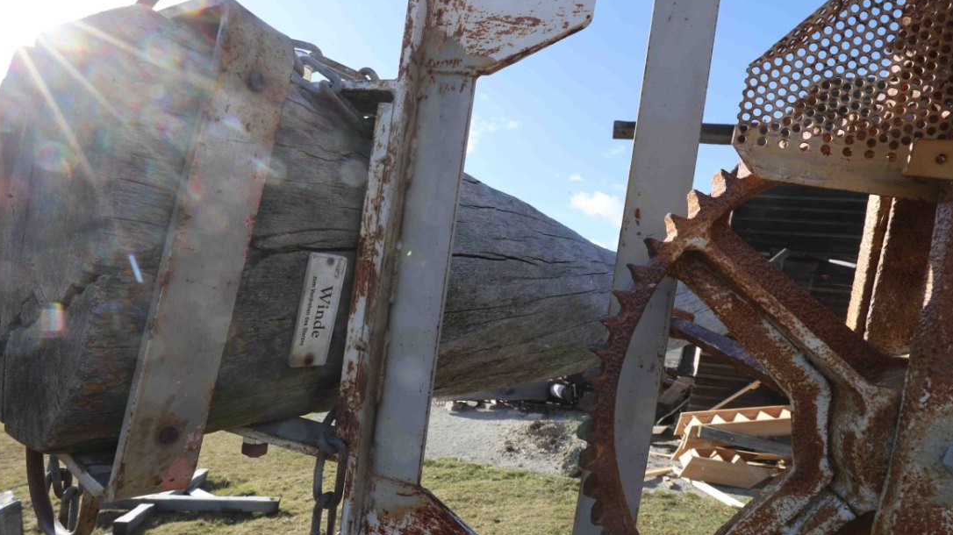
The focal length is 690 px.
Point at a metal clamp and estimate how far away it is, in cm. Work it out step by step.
Location: (201, 258)
Endpoints: (142, 494), (256, 18)
Size in the image = √((256 - 142)² + (494 - 18)²) = 489 px
Physical size ≈ 45.9 cm
Distance from the camera = focal length · physical size / size in the image = 690 · 45.9 / 489 = 64.8 cm
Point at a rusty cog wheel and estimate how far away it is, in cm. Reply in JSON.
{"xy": [820, 436], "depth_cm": 72.6}
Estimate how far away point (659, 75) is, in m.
0.786
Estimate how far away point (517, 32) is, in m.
0.737
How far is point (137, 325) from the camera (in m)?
0.635
